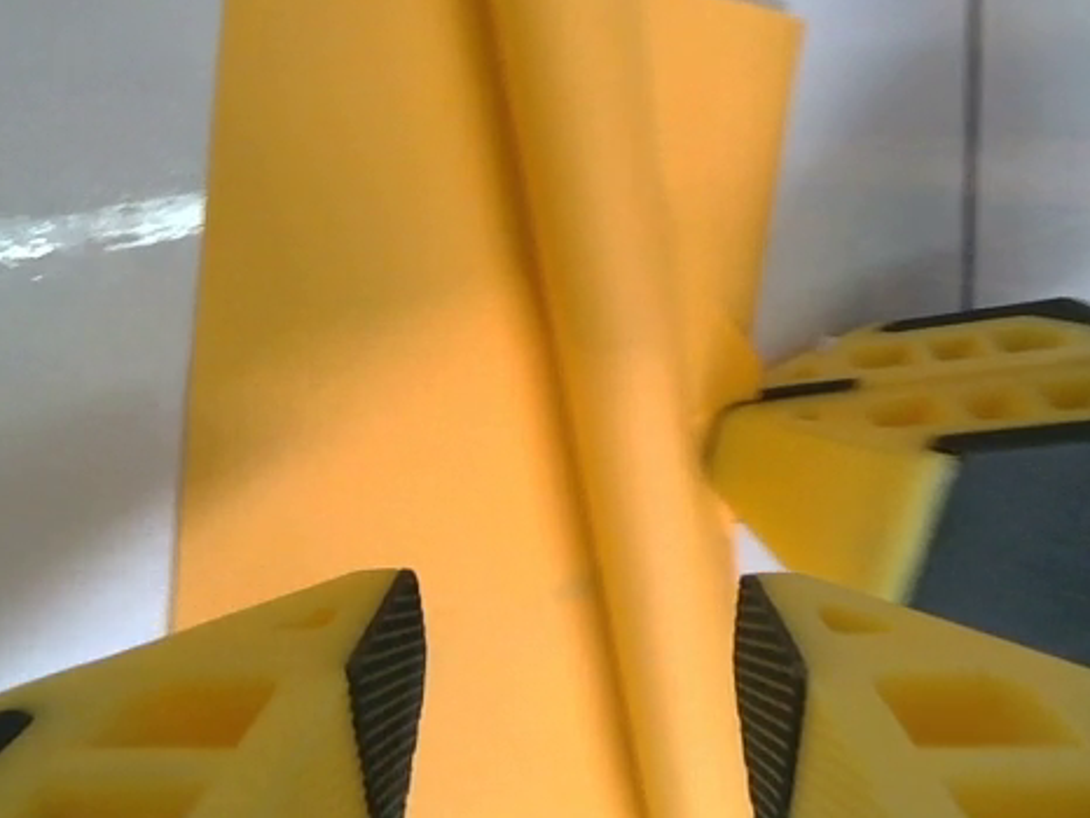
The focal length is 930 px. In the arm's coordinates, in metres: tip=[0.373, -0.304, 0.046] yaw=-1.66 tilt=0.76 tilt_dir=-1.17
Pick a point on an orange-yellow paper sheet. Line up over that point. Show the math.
Orange-yellow paper sheet: pixel (401, 398)
Going straight down, the gripper lands at: (397, 507)
Offset right in the picture ≈ 0.002 m
Offset up in the picture ≈ 0.015 m
Picture right, in the arm's axes = (cos(yaw), sin(yaw)) = (cos(-1.66), sin(-1.66)) = (-0.089, -0.996)
Picture up, in the arm's axes = (-sin(yaw), cos(yaw)) = (0.996, -0.089)
Move = offset right × picture right + offset up × picture up = 0.002 × (-0.089, -0.996) + 0.015 × (0.996, -0.089) = (0.015, -0.003) m
Target = tip + move = (0.373, -0.304) + (0.015, -0.003) = (0.388, -0.307) m
Distance to move = √(0.015² + (-0.003)²) = 0.015 m
Already lined up (within 0.02 m)? 0.015 < 0.02, so yes
